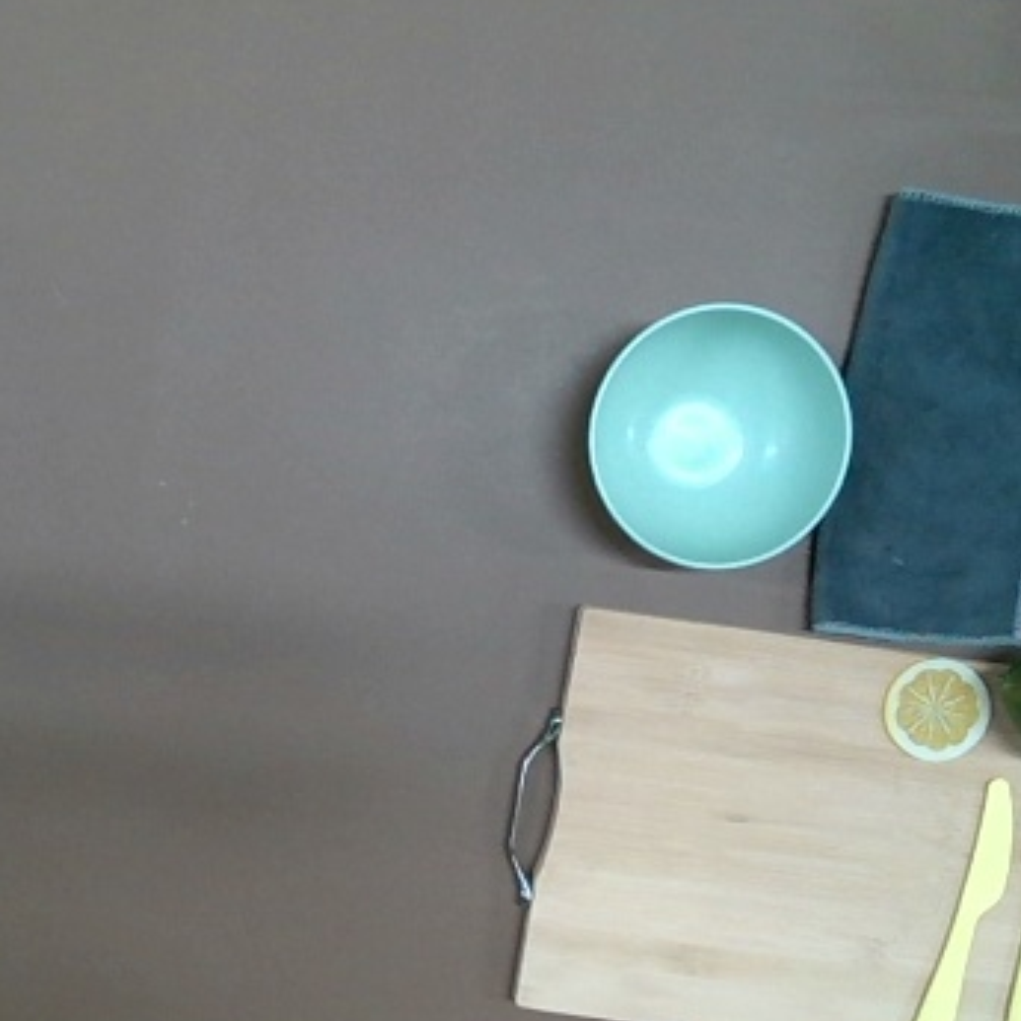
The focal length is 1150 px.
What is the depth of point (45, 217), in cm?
61.6
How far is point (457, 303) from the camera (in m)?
0.618
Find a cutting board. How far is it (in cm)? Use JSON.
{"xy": [756, 865], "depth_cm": 64.7}
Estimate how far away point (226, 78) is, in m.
0.605
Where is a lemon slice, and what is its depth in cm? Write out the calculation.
Position in the image: (933, 702)
Opposite edges: (900, 746), (973, 673)
Apparent span = √((973 − 900)² + (746 − 673)²) = 103 px
Physical span ≈ 5.6 cm
Distance = focal length × physical span ÷ apparent span = 1150 × 5.6 ÷ 103 = 62.5 cm
